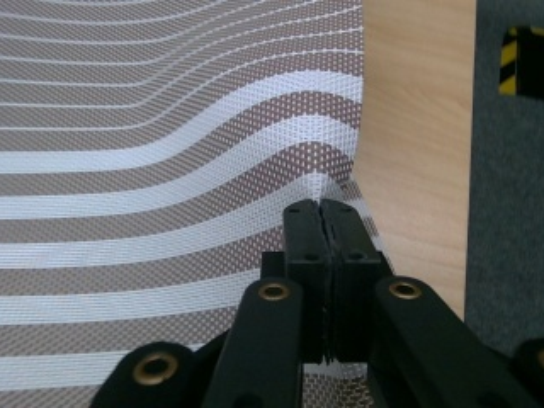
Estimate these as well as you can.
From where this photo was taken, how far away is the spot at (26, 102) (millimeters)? 207
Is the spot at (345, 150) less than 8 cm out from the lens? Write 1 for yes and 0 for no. 0
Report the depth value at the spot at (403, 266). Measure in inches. 7.2
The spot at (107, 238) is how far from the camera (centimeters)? 17.6
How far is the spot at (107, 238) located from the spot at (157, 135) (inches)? 2.3
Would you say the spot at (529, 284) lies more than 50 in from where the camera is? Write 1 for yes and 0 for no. 0
